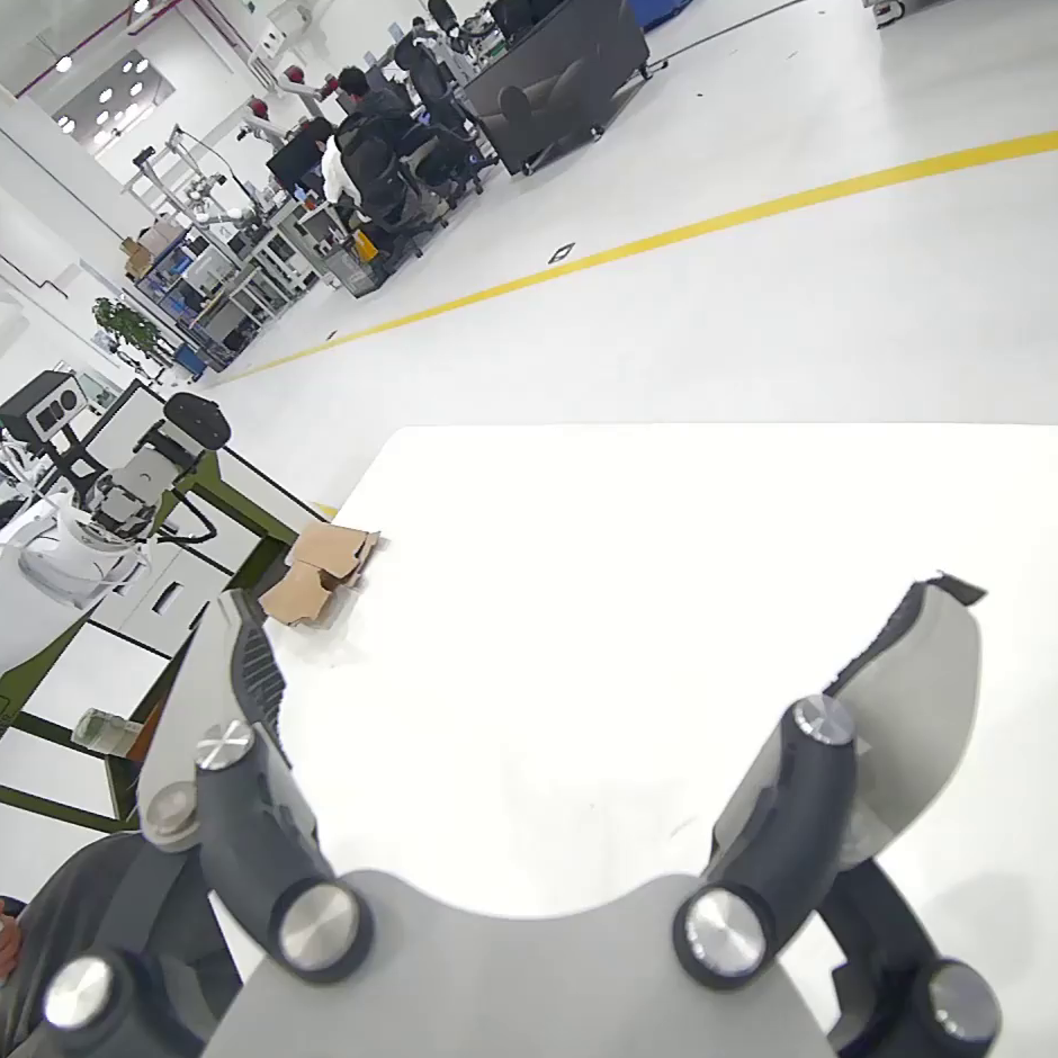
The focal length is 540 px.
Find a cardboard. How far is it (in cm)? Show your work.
Position in the image: (330, 554)
Edge pixels: (289, 623), (345, 527)
Span in pixels = √((345 − 289)² + (623 − 527)²) = 111 px
Real span ≈ 14.1 cm
Distance = focal length × real span ÷ span in pixels = 540 × 14.1 ÷ 111 = 68.6 cm
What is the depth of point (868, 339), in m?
1.239
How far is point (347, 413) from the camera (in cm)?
269.8
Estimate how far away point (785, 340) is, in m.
1.395
